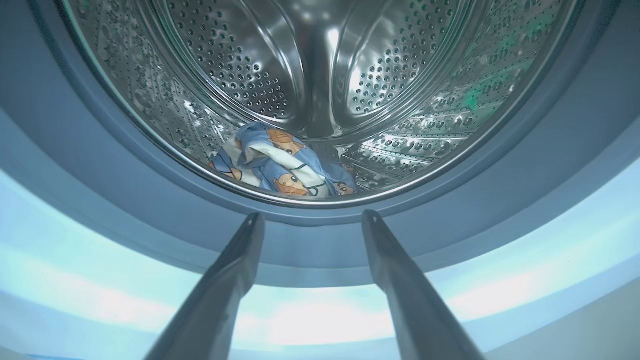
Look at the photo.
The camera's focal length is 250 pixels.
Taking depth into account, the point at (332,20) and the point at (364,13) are 1.8 in apart.
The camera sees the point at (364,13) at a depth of 13.3 in.
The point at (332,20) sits 13.4 in from the camera.
